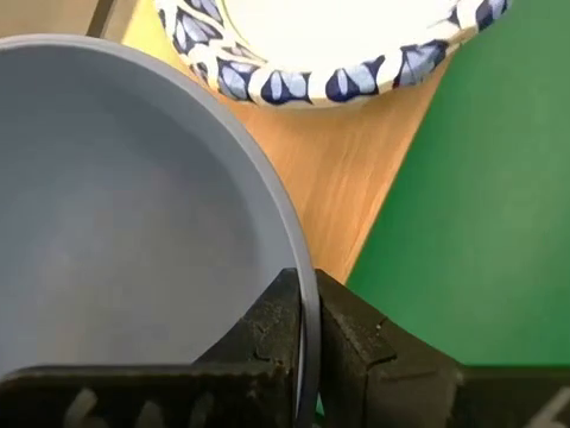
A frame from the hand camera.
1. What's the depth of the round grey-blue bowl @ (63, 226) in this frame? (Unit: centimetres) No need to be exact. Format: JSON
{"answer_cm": 14}
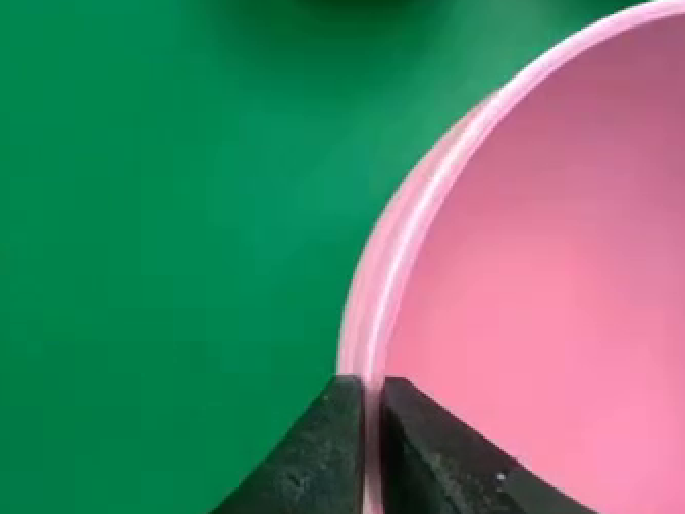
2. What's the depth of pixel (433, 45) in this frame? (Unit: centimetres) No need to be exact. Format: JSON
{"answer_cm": 29}
